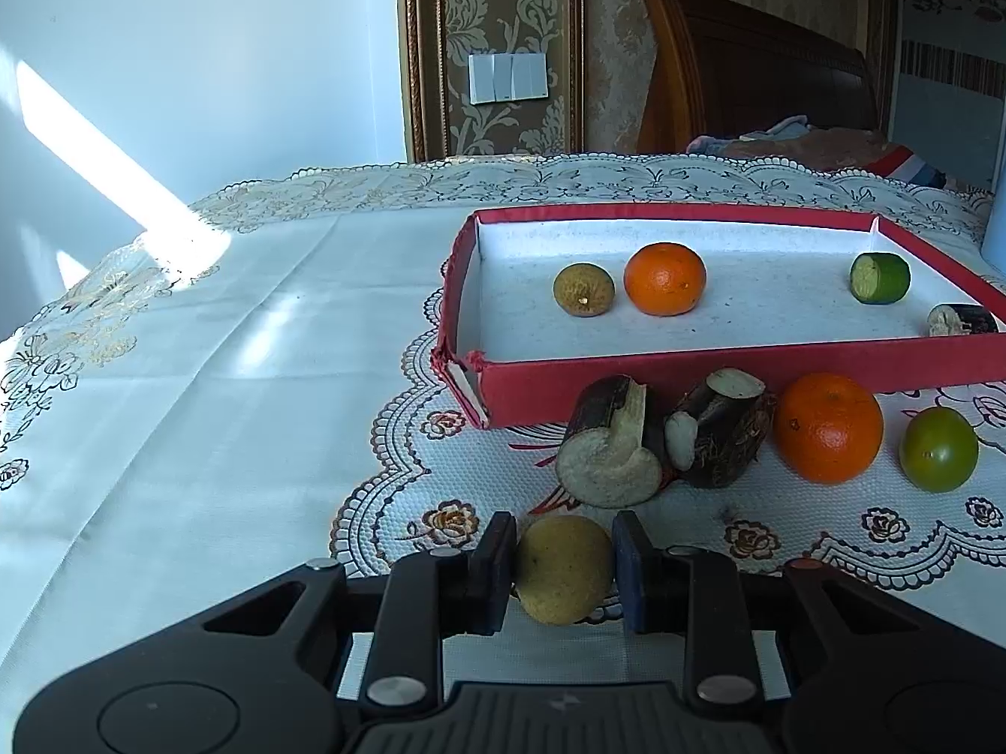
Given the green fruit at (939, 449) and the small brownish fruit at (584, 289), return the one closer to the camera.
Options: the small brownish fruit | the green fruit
the green fruit
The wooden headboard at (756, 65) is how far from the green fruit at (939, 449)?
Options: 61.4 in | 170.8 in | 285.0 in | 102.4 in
61.4 in
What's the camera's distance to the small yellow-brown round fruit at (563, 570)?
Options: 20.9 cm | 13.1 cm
13.1 cm
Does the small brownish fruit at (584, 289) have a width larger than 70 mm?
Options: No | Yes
No
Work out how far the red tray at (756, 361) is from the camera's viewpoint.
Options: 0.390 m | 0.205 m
0.205 m
